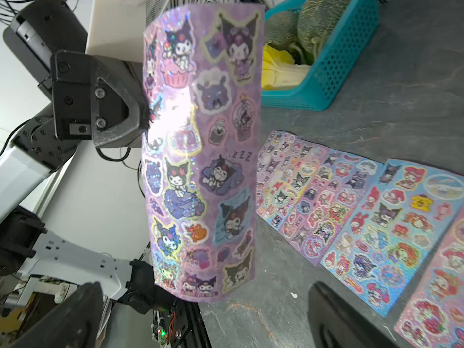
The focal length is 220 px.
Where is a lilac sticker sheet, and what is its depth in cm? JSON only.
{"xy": [202, 63], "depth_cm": 10.2}
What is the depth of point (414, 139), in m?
0.30
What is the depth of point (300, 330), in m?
0.30
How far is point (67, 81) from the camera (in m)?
0.17
